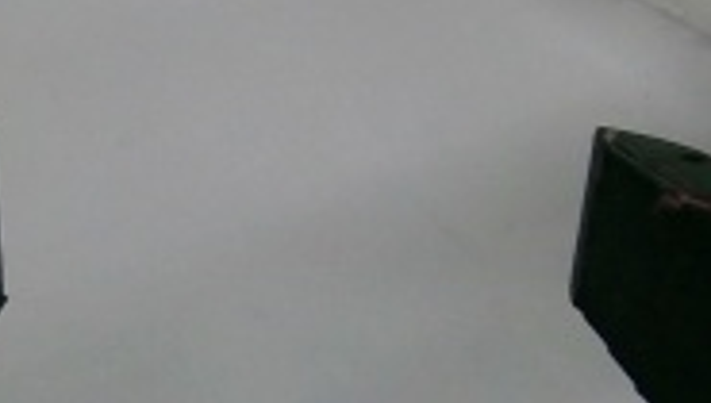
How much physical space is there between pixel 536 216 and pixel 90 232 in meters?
0.128

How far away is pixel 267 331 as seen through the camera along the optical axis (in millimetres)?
211

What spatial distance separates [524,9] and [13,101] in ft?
0.649

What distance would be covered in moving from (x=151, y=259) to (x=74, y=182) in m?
0.037

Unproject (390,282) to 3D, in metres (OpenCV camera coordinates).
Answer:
(0.008, 0.021, 0.229)

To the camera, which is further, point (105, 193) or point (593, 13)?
point (593, 13)

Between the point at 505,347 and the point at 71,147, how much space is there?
0.442 ft

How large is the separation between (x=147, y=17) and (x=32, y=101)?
0.061 m

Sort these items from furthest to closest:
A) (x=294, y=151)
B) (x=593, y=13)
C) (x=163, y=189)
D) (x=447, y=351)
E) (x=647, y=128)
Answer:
(x=593, y=13) → (x=647, y=128) → (x=294, y=151) → (x=163, y=189) → (x=447, y=351)

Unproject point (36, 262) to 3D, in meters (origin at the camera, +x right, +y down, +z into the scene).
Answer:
(-0.084, 0.017, 0.212)

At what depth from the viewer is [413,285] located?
0.755 feet

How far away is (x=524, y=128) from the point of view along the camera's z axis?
0.930ft

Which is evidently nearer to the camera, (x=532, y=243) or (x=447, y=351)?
(x=447, y=351)

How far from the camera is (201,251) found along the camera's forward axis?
22.5cm

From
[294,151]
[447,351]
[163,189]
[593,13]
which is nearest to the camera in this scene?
[447,351]

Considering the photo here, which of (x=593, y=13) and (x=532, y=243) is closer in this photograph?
(x=532, y=243)

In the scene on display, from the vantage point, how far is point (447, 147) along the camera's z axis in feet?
0.890

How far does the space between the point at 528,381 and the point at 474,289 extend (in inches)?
1.11

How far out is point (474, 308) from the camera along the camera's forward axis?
0.749 feet

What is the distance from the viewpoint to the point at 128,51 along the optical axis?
281 mm

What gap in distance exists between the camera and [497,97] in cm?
29.4

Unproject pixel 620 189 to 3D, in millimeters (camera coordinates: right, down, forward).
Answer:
(29, -2, 99)

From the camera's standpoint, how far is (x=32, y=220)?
0.222 metres
